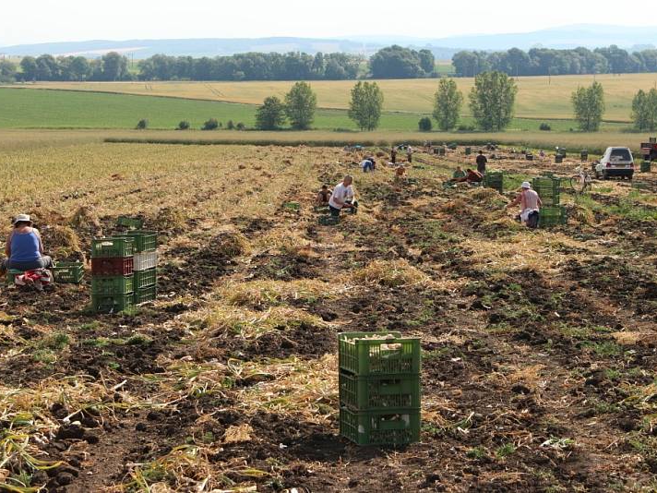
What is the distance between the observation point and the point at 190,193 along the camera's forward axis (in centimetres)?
3754

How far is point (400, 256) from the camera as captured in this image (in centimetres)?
2192

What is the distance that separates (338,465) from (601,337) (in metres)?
6.03

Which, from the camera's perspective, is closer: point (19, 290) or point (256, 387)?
point (256, 387)

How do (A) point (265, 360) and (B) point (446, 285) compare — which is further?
(B) point (446, 285)

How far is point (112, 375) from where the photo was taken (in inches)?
449

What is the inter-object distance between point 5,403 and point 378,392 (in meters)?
3.50

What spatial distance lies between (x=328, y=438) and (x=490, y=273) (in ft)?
33.9

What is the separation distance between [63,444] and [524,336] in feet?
22.3

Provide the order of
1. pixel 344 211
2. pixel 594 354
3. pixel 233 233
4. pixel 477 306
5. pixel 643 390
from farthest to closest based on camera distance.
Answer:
1. pixel 344 211
2. pixel 233 233
3. pixel 477 306
4. pixel 594 354
5. pixel 643 390

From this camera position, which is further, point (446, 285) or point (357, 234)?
point (357, 234)

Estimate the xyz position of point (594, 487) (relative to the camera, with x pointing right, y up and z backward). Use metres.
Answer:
(2.06, -1.86, -8.19)

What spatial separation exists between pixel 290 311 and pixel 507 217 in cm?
1373

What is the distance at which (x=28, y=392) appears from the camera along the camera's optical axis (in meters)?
10.3

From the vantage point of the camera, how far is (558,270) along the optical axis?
1965 cm

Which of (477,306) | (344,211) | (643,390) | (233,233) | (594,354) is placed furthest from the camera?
(344,211)

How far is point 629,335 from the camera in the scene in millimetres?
13661

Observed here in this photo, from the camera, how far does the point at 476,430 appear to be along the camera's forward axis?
9.66 m

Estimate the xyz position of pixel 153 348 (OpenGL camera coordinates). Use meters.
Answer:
(-2.11, -1.23, -12.84)

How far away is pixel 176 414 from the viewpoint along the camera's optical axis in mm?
10173

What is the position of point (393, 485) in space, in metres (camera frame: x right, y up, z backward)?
(0.51, -1.85, -8.24)

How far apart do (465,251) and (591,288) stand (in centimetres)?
476

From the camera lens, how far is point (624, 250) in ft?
73.0
